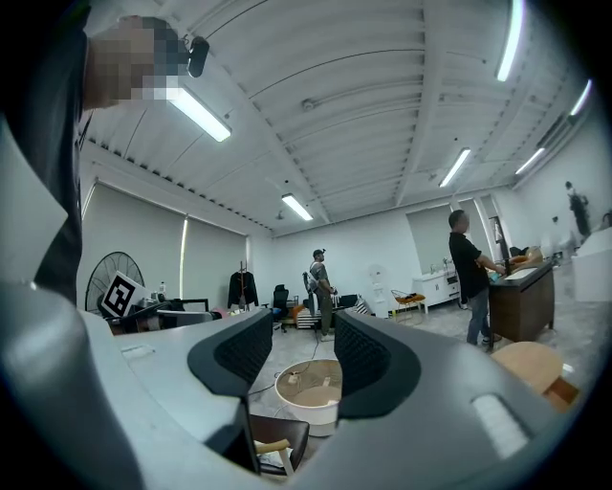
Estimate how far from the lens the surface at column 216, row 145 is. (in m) About 1.47 meters.
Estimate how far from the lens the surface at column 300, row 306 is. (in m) About 3.58 meters.
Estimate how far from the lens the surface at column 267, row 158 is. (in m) About 1.86 meters.
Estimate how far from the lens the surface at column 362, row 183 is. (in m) About 2.68 meters.
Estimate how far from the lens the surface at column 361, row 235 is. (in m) About 3.70 meters.
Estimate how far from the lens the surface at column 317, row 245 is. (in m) About 4.10 meters.
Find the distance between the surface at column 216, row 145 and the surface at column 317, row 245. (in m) About 3.30 meters.
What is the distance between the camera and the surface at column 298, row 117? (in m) About 1.32 meters.
